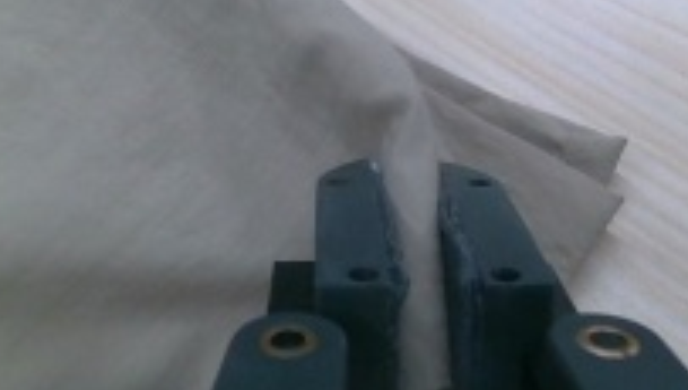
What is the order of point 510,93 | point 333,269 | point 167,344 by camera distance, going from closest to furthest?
point 333,269
point 167,344
point 510,93

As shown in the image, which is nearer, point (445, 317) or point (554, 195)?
point (445, 317)

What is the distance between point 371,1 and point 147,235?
0.388 ft

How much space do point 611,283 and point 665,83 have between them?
6.2 centimetres

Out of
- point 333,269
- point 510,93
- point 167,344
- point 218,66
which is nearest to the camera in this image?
point 333,269

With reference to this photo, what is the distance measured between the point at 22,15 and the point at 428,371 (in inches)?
5.11

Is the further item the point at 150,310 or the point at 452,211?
the point at 150,310

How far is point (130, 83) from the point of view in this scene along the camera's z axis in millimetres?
160

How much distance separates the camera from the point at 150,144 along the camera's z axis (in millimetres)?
152

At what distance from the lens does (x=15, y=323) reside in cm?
12.9

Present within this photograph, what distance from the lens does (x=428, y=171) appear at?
0.371ft

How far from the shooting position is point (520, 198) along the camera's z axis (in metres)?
0.177

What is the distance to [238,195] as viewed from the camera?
144mm

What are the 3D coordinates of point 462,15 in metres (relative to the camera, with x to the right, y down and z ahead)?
(0.035, -0.053, 0.217)

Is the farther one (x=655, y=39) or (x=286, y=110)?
(x=655, y=39)

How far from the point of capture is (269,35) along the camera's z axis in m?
0.152

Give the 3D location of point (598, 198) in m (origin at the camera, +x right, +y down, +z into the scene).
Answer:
(0.060, 0.001, 0.175)

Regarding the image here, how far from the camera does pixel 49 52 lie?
16.4 centimetres

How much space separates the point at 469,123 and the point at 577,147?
1.08 inches

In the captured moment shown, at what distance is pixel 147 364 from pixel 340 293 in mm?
65

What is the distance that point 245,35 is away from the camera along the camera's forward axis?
0.155 metres

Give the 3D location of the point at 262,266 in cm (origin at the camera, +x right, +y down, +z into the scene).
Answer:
(-1.5, 1.3, 13.8)
